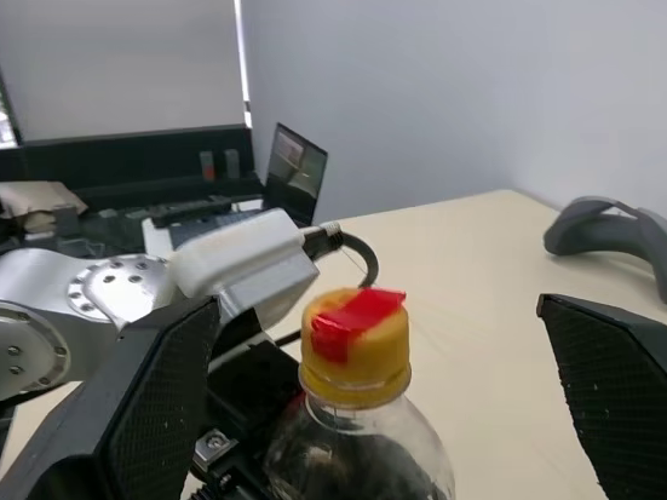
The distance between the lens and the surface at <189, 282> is 12.8 cm.
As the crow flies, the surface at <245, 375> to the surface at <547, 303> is 10.9 cm.
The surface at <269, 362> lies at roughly 17.6 cm from the camera.
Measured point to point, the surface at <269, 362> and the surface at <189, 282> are 6.1 cm apart.
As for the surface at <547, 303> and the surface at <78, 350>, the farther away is the surface at <78, 350>.
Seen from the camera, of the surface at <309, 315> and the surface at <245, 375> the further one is the surface at <245, 375>.
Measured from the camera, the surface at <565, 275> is 59.3 cm away.
